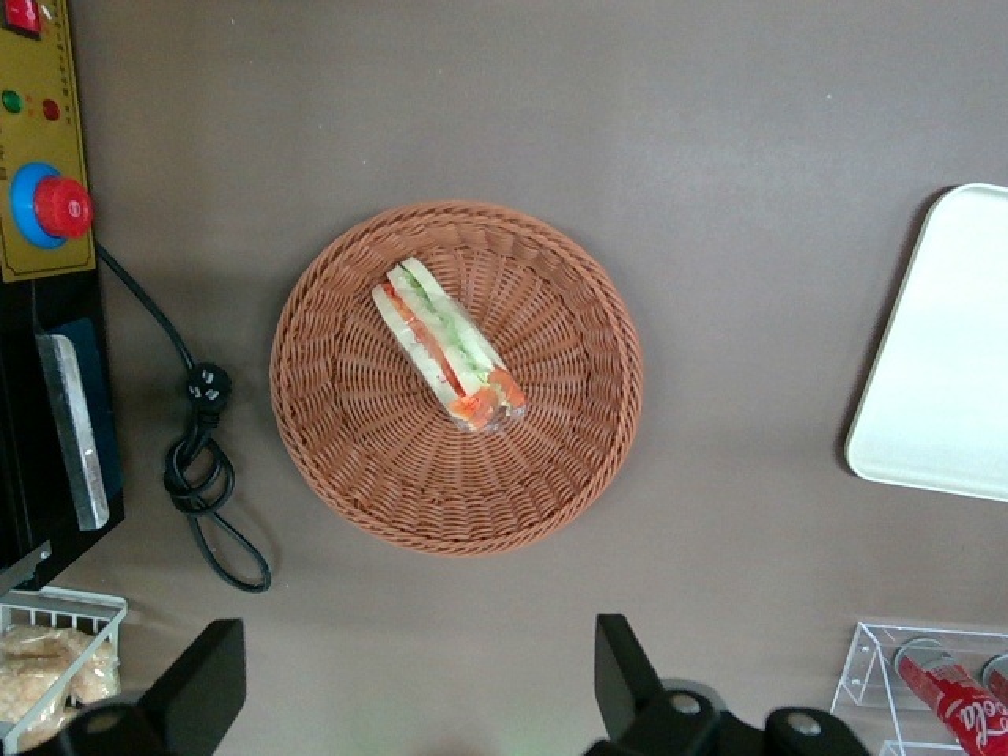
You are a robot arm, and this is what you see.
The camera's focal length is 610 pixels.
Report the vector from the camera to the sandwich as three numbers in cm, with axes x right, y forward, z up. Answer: (-4.1, 42.4, 2.5)
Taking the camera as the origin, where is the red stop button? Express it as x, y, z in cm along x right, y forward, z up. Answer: (-31.2, 41.1, 12.1)
